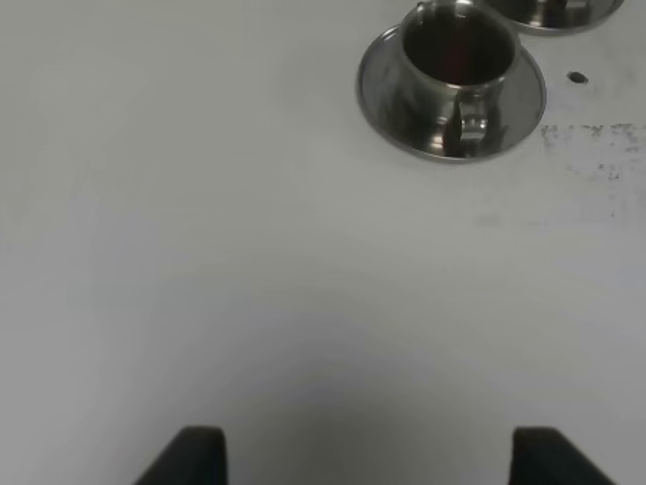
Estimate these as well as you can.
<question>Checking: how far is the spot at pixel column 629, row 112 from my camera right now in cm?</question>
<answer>46 cm</answer>
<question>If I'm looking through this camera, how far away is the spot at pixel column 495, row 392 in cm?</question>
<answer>37 cm</answer>
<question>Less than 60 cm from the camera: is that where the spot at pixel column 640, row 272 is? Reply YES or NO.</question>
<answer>YES</answer>
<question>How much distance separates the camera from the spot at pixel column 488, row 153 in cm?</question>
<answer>43 cm</answer>
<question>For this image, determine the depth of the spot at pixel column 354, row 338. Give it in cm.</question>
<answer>38 cm</answer>
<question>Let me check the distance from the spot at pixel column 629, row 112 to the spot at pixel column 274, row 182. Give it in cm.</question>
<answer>19 cm</answer>
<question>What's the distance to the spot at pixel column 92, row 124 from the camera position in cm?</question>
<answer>44 cm</answer>
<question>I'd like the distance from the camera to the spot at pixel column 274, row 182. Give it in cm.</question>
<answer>43 cm</answer>
